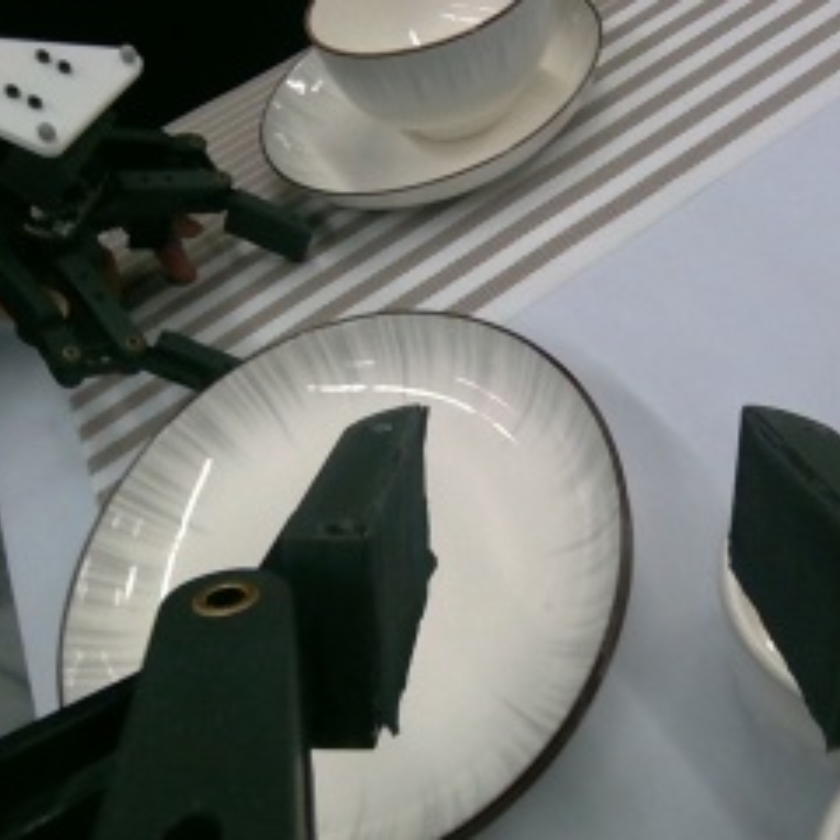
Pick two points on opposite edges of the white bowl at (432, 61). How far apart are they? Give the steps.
Real size ≈ 8.8 cm
Edge pixels: (330, 70), (530, 70)
Size in pixels = 530 - 330 = 200 px
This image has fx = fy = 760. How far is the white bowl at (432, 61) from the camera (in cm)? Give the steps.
Distance from the camera = focal length * real size / size in pixels = 760 * 8.8 / 200 = 33.4 cm
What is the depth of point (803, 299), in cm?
28.5
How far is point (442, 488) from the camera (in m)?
0.261
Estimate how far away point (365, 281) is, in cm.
35.2
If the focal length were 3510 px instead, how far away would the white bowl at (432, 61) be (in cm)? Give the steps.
Distance from the camera = focal length * real size / size in pixels = 3510 * 8.8 / 200 = 154.4 cm
